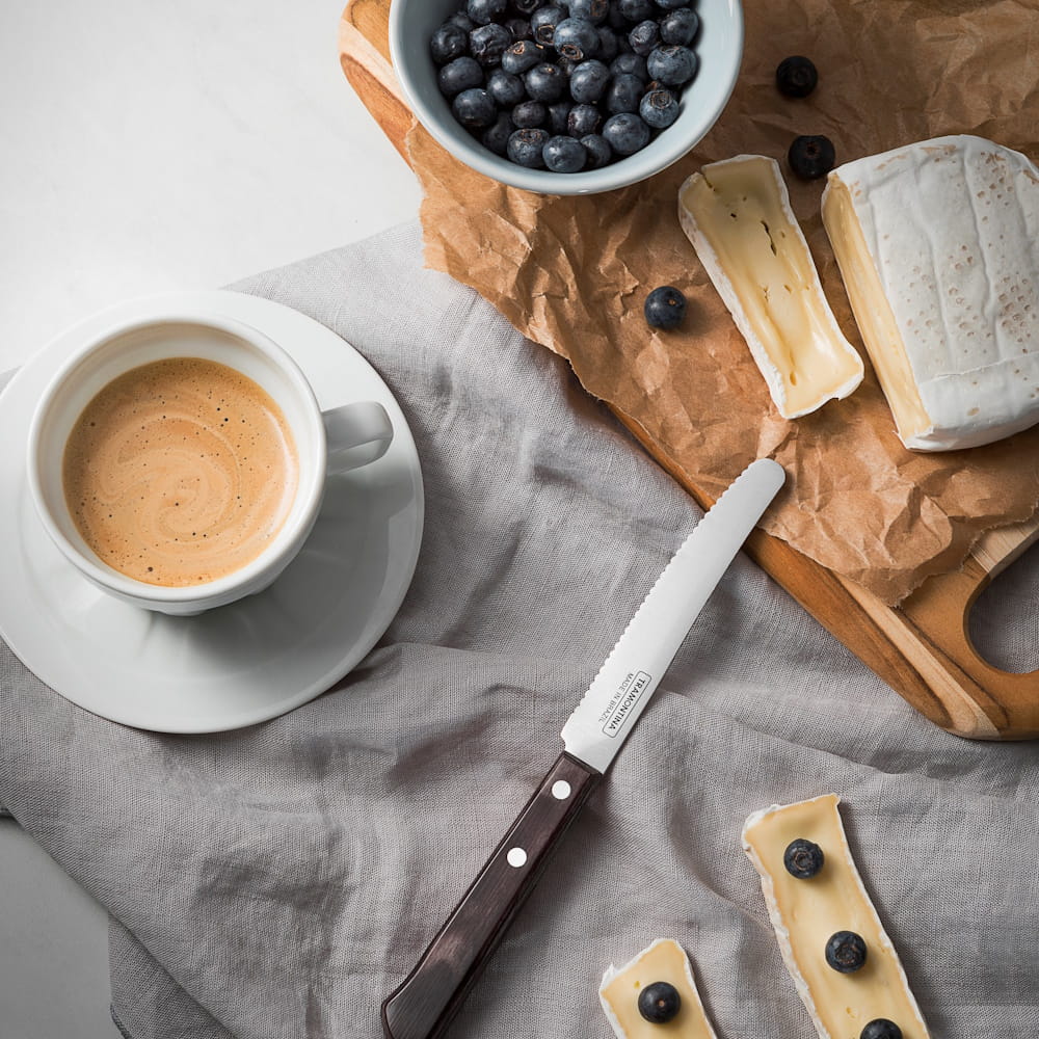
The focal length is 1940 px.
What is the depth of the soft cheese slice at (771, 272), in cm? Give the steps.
Edge pixels: (716, 162), (821, 408)
True size ≈ 9.5 cm
Size in the image = sqrt((821 - 716)^2 + (408 - 162)^2) = 267 px
Distance from the camera = focal length * true size / size in the image = 1940 * 9.5 / 267 = 69.0 cm
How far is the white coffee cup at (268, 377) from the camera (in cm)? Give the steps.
Edge pixels: (278, 346), (82, 574)
True size ≈ 9.7 cm
Size in the image = sqrt((278 - 82)^2 + (574 - 346)^2) = 301 px
Distance from the camera = focal length * true size / size in the image = 1940 * 9.7 / 301 = 62.5 cm
